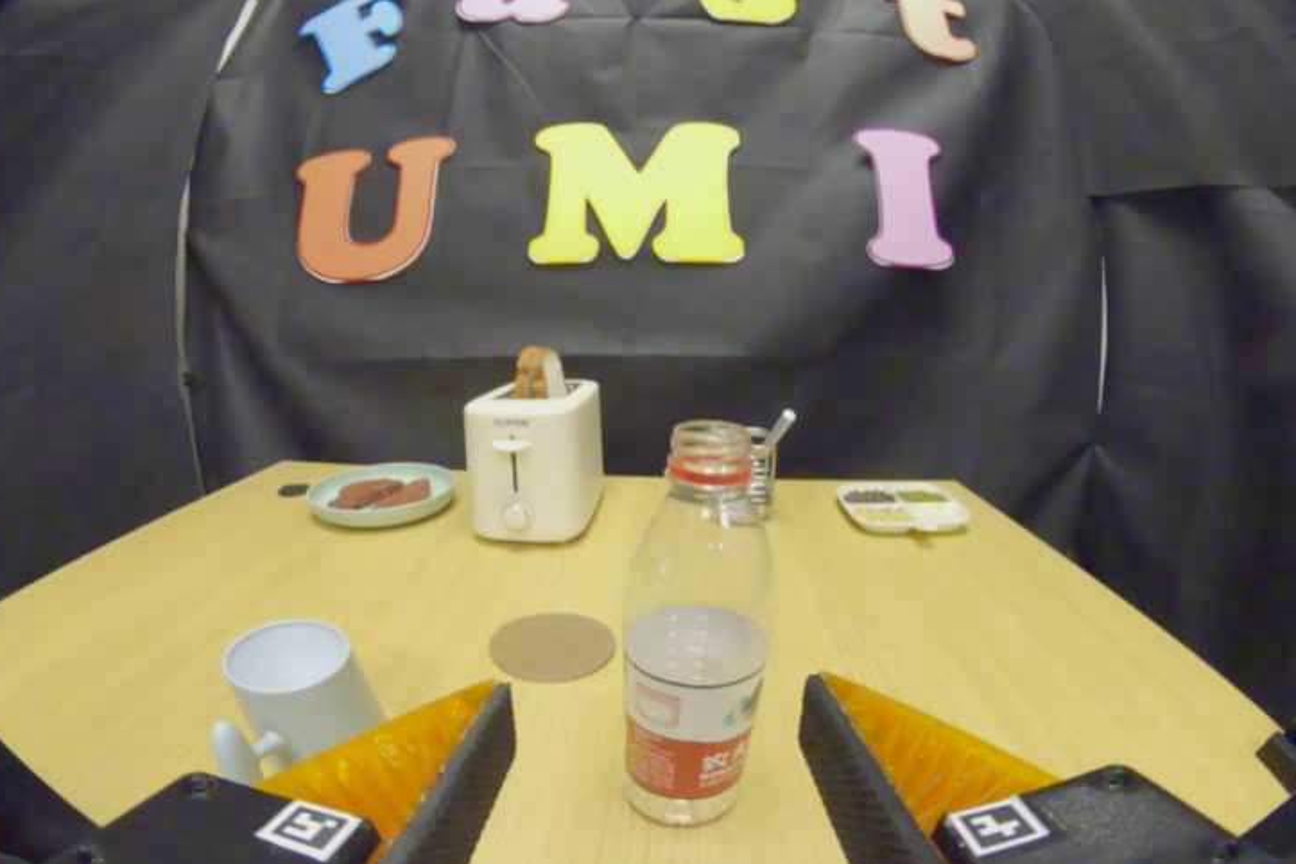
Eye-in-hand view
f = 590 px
Query: In the actual world, the toaster located at 536,436 is how far from the plate located at 400,472 in cm?
Result: 35 cm
Query: In the actual world, the bottle located at 696,637 is how far from the cup located at 289,664 in cm?
Result: 23 cm
Query: Measure the width of the bottle from the image. Measure in cm.
Result: 5 cm
Query: distance camera the plate located at 400,472
Measure in cm.
Result: 80 cm
